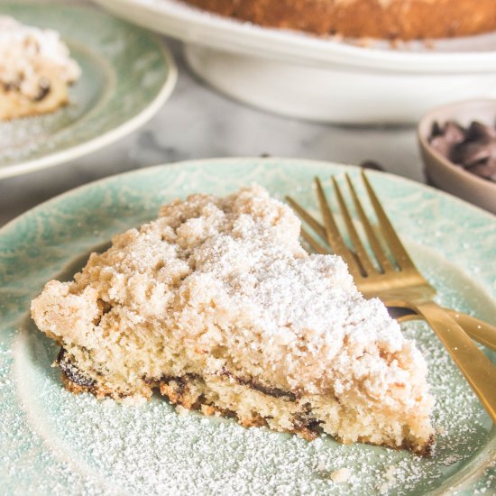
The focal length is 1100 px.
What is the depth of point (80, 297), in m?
0.283
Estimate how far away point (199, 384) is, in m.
0.290
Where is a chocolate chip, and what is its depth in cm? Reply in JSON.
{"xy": [72, 370], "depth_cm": 28.7}
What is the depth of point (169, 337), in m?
0.284
